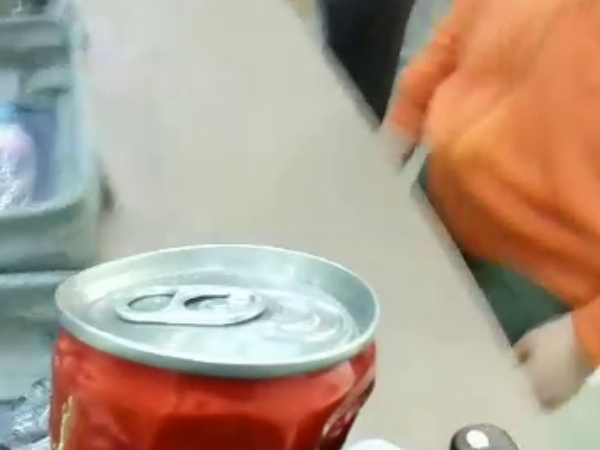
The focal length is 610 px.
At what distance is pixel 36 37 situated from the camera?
1.803 feet

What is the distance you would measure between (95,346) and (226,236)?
41.6 cm

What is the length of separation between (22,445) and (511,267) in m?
0.518

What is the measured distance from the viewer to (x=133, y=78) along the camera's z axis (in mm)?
679

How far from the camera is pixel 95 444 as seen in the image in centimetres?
10.0

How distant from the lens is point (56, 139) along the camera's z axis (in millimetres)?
548

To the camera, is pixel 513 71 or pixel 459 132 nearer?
pixel 513 71

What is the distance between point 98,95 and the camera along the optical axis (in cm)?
64.1

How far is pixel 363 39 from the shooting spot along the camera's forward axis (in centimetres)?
129.5

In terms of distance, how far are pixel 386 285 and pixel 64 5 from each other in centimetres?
47.4

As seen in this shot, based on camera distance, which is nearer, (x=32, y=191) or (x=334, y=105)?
(x=32, y=191)

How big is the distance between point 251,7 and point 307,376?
2.869 feet

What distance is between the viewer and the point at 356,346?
0.111 meters

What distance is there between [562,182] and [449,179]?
147 mm

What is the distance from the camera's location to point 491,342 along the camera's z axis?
0.496 meters

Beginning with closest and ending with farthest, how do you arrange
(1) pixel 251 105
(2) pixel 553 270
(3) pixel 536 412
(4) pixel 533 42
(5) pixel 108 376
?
1. (5) pixel 108 376
2. (3) pixel 536 412
3. (4) pixel 533 42
4. (2) pixel 553 270
5. (1) pixel 251 105

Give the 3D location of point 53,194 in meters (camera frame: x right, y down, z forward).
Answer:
(-0.211, -0.027, 0.495)

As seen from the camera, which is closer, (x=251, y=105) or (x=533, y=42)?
(x=533, y=42)

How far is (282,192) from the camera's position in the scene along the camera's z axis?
1.899ft

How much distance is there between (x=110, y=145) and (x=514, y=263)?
17.20 inches

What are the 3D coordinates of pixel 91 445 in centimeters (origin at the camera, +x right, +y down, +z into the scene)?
(-3.7, 4.0, 10.0)

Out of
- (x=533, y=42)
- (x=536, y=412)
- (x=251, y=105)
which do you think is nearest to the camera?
(x=536, y=412)

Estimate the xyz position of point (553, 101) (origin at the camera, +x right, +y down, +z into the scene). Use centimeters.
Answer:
(23.7, -11.4, 52.9)
